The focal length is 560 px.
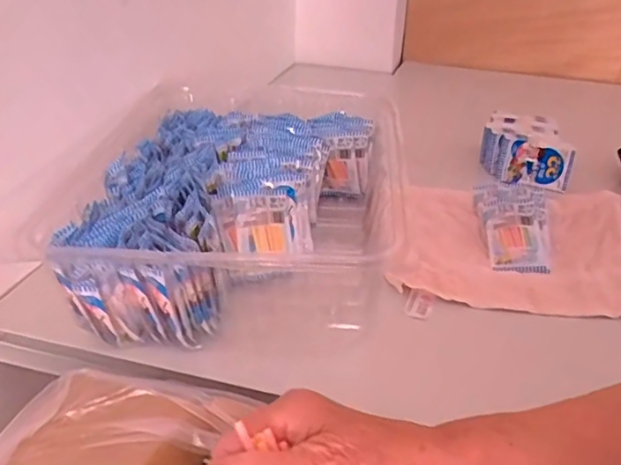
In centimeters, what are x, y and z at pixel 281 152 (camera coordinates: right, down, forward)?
(-3.6, -10.3, 72.7)

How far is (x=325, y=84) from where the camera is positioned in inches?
52.81

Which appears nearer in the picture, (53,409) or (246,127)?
(53,409)

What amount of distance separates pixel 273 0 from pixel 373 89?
1.205 ft

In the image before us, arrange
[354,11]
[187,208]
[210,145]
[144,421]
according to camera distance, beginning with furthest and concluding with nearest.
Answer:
1. [354,11]
2. [210,145]
3. [187,208]
4. [144,421]

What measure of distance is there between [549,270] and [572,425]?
15.39 inches

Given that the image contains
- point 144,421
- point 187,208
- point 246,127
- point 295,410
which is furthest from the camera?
point 246,127

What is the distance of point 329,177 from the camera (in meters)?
0.810

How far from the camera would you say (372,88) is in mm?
1349

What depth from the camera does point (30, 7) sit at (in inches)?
23.85

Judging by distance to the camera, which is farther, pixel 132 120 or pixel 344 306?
pixel 132 120

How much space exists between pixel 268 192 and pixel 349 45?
3.021 feet

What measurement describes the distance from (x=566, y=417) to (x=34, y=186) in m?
0.565

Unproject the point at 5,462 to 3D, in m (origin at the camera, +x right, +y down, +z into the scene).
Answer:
(-0.225, 0.171, 0.434)

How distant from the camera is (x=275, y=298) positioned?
581 millimetres

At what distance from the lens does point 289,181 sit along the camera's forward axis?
677mm

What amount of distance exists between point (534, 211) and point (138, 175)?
0.481 meters

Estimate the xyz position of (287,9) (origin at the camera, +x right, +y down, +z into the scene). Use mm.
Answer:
(-59, -579, 1462)

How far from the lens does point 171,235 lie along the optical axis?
1.802 feet

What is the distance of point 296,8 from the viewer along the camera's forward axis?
4.728ft

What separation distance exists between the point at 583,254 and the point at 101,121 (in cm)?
60.0

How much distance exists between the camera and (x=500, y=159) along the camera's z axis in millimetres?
898

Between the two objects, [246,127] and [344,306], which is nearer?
[344,306]
